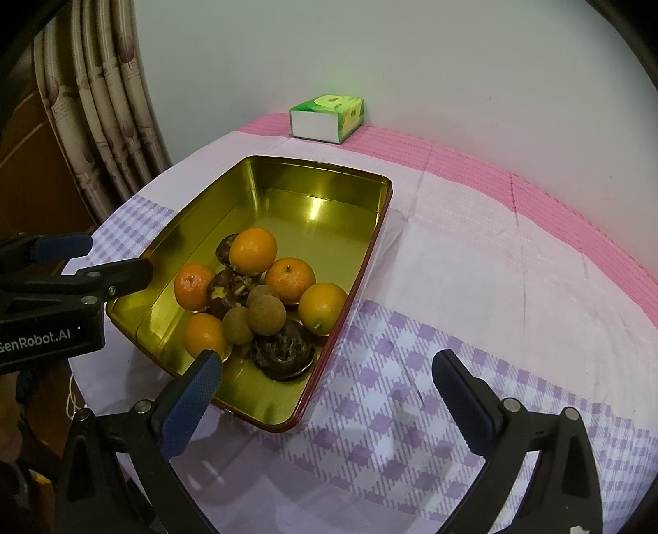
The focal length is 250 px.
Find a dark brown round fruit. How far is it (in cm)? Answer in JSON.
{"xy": [266, 314], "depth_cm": 14.6}
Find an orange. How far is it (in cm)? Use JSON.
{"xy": [320, 303], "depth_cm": 16.4}
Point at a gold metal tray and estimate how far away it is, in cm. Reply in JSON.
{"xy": [323, 212], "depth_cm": 27.0}
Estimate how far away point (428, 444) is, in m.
0.134
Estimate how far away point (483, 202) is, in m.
0.291
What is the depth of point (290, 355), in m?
0.154
